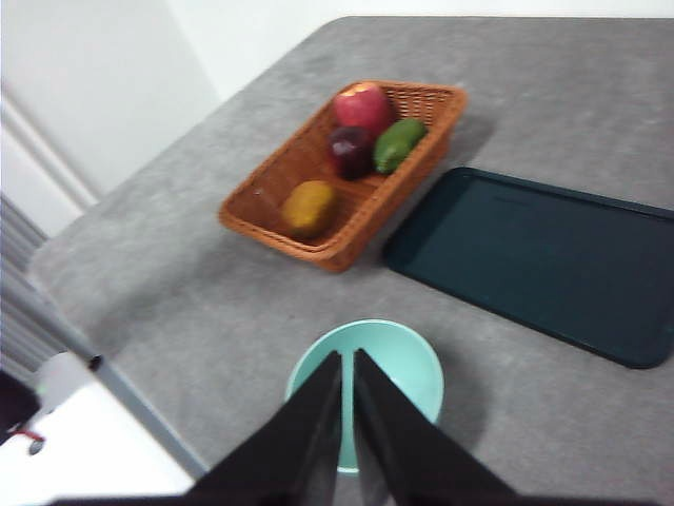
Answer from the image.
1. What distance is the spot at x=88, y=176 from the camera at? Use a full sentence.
The spot at x=88, y=176 is at a depth of 138.5 cm.
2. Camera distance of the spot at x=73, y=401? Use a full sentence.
In camera coordinates, the spot at x=73, y=401 has a depth of 50.6 cm.
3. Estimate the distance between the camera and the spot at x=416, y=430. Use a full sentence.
The camera is separated from the spot at x=416, y=430 by 8.2 cm.
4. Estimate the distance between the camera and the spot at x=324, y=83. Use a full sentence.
The spot at x=324, y=83 appears at a camera distance of 82.1 cm.
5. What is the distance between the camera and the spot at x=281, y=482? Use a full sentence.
The z-distance from the camera to the spot at x=281, y=482 is 6.9 cm.
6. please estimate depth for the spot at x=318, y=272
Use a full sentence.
From the lens, the spot at x=318, y=272 is about 52.2 cm away.
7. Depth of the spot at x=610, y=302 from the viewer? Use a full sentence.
The estimated depth of the spot at x=610, y=302 from the camera is 39.0 cm.
